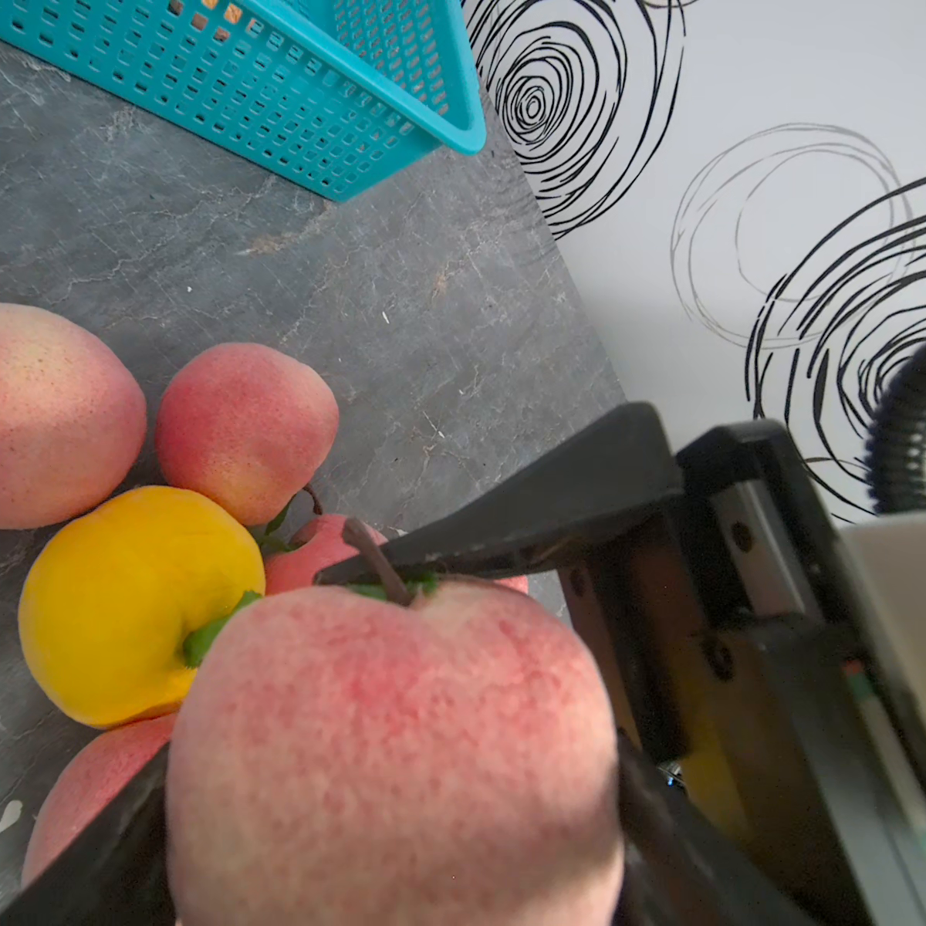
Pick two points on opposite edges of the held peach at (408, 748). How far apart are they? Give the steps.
Physical size ≈ 6.7 cm
Edge pixels: (169, 748), (615, 748)
Size in the image = 615 - 169 = 446 px
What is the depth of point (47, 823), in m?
0.152
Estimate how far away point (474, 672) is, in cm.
7.6
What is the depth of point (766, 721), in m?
0.091
